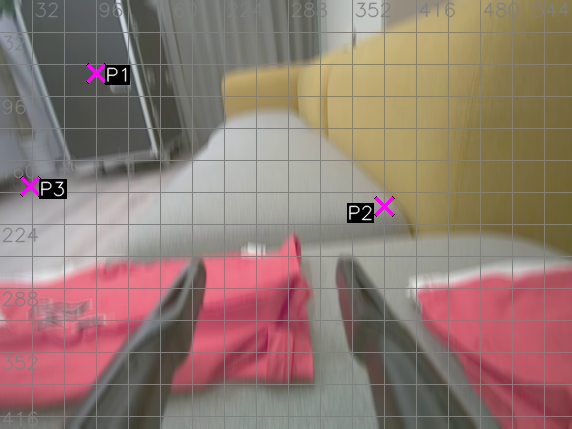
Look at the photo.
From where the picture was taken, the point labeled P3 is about 8.6 feet away.
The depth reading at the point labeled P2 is 2.0 feet.
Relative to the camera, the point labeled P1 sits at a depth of 7.5 feet.
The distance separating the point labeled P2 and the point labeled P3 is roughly 10.2 feet.
